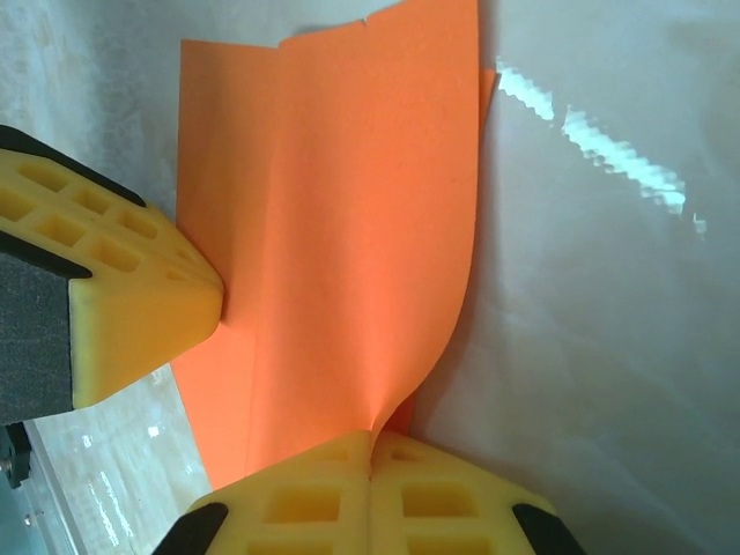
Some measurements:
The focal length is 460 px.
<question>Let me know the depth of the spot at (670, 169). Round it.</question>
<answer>0.06 m</answer>
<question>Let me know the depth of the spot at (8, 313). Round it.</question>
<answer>0.09 m</answer>
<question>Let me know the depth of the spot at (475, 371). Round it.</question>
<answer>0.08 m</answer>
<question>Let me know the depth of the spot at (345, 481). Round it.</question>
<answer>0.07 m</answer>
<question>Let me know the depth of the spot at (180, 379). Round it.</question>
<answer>0.15 m</answer>
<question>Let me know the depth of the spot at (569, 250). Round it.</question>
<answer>0.06 m</answer>
